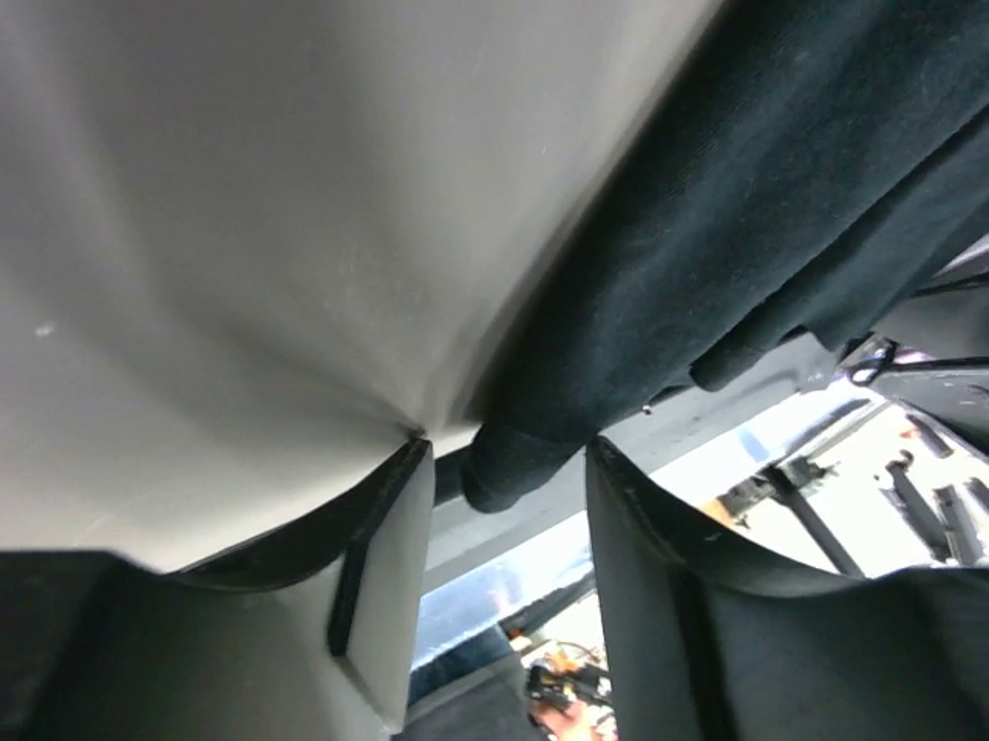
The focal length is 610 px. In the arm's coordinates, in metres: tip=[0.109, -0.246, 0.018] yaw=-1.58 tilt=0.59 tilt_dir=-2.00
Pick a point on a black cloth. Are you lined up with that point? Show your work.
Black cloth: pixel (805, 178)
Where the gripper would land: (506, 449)
Offset right in the image: about 0.057 m
Offset up in the image: about 0.066 m
Image right, in the arm's axes = (cos(yaw), sin(yaw)) = (cos(-1.58), sin(-1.58)) = (-0.009, -1.000)
Image up, in the arm's axes = (-sin(yaw), cos(yaw)) = (1.000, -0.009)
Move = offset right * image right + offset up * image up = 0.057 * (-0.009, -1.000) + 0.066 * (1.000, -0.009) = (0.065, -0.058) m
New position = tip + move = (0.109, -0.246) + (0.065, -0.058) = (0.174, -0.304) m
Distance to move = sqrt(0.065^2 + (-0.058)^2) = 0.087 m
Lined up (within 0.02 m)? 0.087 >= 0.02, so no
